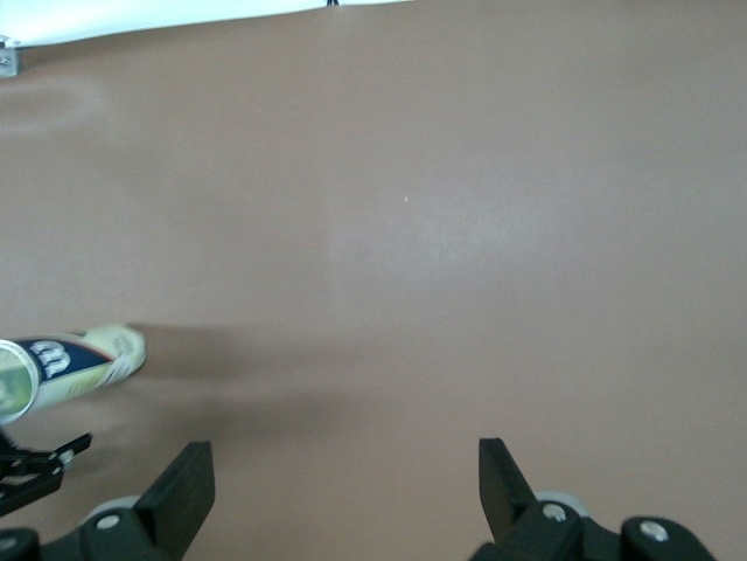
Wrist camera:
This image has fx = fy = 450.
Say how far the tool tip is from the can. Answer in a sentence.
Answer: It's 16.3 in.
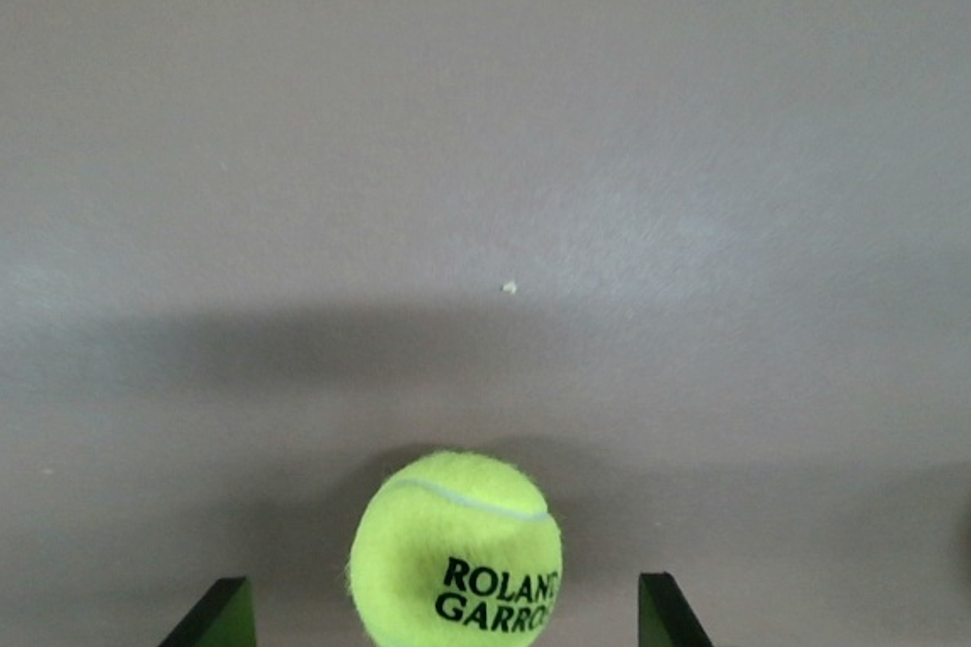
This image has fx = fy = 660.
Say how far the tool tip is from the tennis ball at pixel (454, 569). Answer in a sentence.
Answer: It's 0.8 in.
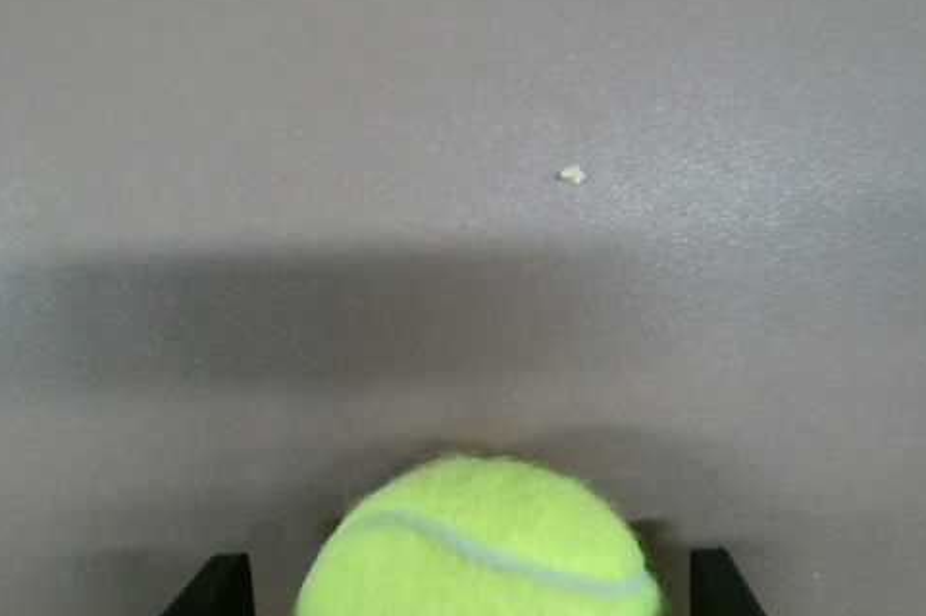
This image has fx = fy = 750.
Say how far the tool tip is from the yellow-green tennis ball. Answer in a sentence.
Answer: It's 2.3 in.
